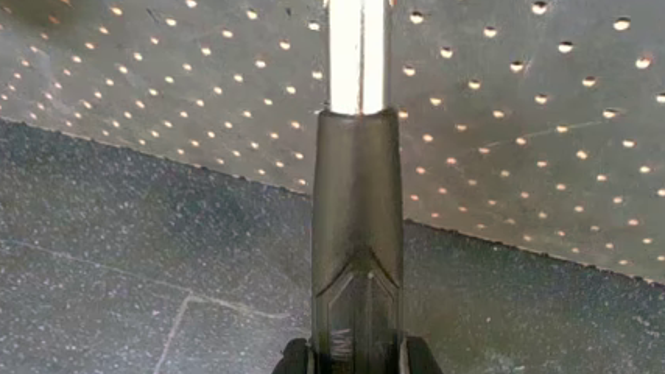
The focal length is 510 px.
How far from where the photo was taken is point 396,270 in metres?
0.083

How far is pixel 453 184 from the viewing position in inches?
9.90

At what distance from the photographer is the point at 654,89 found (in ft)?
0.557

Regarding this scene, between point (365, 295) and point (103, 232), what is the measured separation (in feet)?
0.881

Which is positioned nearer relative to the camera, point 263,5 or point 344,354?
point 344,354

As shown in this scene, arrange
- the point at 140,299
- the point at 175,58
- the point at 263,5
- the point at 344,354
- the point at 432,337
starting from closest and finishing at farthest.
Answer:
1. the point at 344,354
2. the point at 263,5
3. the point at 175,58
4. the point at 432,337
5. the point at 140,299

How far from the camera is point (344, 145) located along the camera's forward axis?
0.252 ft

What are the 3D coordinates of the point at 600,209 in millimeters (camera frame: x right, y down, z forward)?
(125, 11, 231)

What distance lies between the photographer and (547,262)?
0.278 meters

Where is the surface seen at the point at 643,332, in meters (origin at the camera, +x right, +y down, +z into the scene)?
(0.164, 0.077, 0.259)

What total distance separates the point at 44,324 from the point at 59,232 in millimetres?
54

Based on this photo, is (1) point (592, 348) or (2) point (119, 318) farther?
(2) point (119, 318)

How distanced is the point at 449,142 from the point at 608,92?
0.069 metres

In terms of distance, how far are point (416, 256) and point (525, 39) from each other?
0.485 ft

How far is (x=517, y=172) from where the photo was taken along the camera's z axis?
0.228 m

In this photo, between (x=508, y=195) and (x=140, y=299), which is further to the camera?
(x=140, y=299)

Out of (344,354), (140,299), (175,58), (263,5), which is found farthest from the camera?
(140,299)

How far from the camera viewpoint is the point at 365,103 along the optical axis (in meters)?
0.076

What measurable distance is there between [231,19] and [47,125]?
19.6 cm

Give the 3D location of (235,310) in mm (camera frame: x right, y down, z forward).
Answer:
(-53, 68, 283)

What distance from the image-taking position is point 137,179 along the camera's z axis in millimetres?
322

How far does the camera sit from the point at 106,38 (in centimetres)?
24.3

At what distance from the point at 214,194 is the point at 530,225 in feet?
0.601
